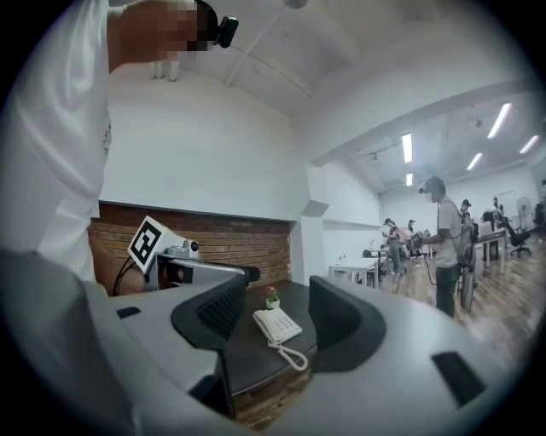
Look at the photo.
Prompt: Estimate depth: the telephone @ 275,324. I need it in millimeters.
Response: 478 mm

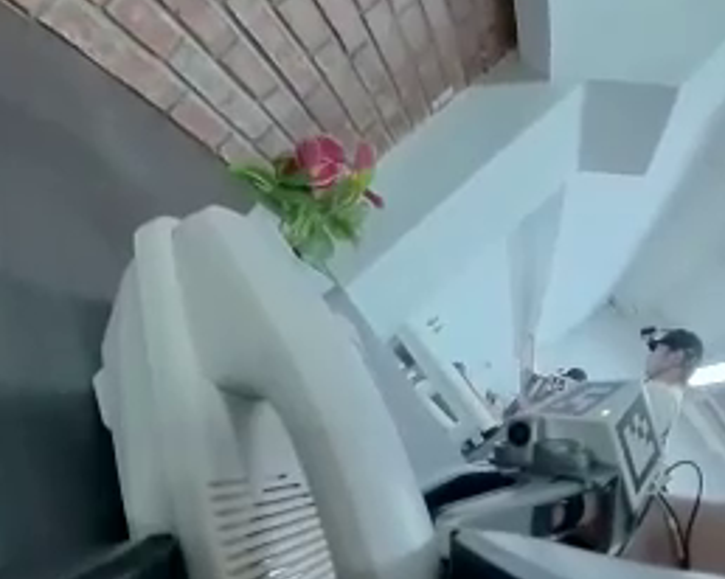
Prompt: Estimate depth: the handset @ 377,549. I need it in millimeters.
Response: 90 mm

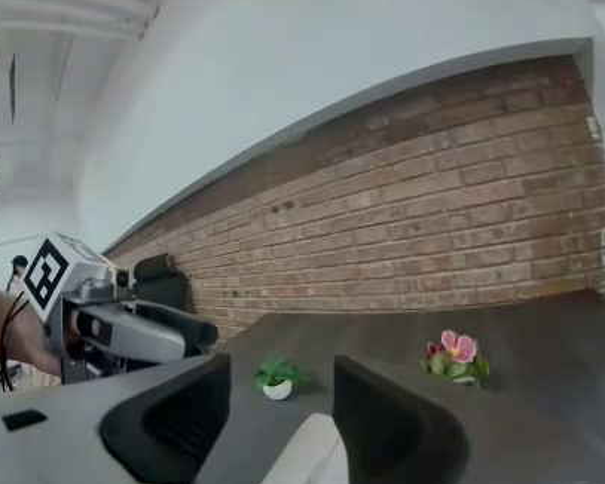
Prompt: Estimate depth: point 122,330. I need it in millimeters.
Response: 130 mm

